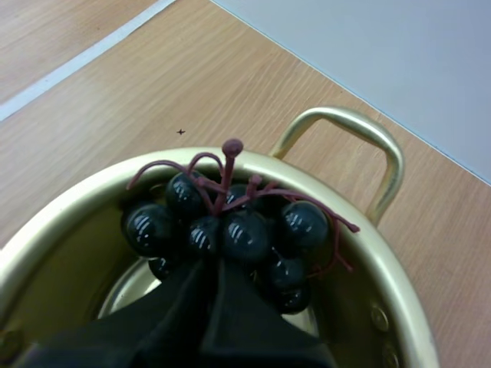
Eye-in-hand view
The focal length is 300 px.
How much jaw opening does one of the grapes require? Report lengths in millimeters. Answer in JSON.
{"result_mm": 17}
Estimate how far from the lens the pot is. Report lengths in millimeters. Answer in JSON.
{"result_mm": 115}
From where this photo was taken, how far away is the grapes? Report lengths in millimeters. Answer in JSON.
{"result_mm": 102}
